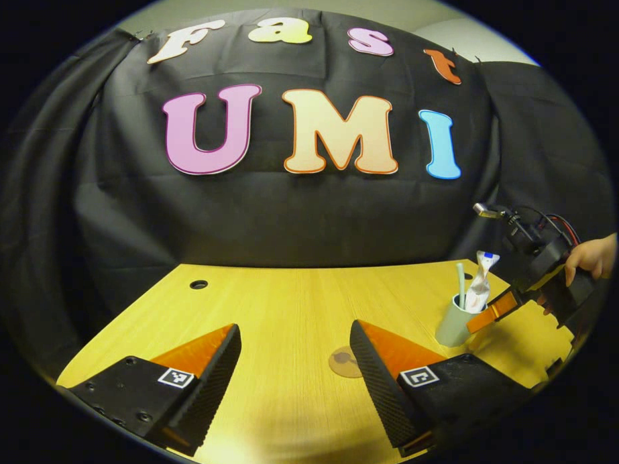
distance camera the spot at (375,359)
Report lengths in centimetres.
I'd estimate 8.9 cm.

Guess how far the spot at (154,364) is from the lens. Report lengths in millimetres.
60 mm or so.

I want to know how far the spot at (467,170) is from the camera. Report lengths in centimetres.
I'd say 62.0 cm.

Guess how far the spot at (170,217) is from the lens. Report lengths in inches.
22.0 in, roughly.

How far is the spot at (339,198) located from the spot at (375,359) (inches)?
approx 21.6 in

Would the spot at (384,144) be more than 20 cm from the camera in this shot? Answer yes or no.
yes

